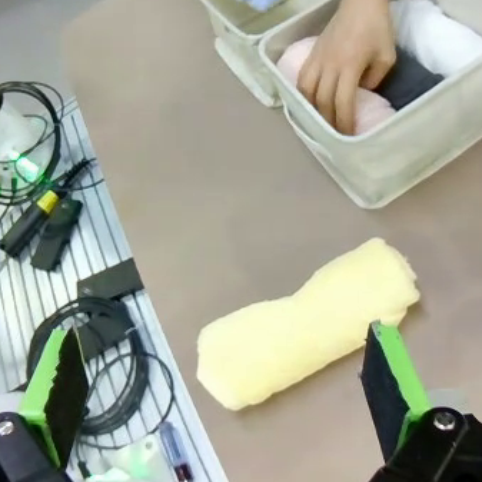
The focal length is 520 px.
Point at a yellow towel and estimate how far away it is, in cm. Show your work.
Pixel: (266, 345)
Endpoints: (199, 381), (411, 270)
Apparent span = √((411 − 199)² + (381 − 270)²) = 239 px
Actual span ≈ 23.9 cm
Depth = focal length × actual span / apparent span = 520 × 23.9 / 239 = 52.0 cm
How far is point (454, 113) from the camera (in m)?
0.53
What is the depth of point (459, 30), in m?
0.59
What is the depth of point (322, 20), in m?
0.65
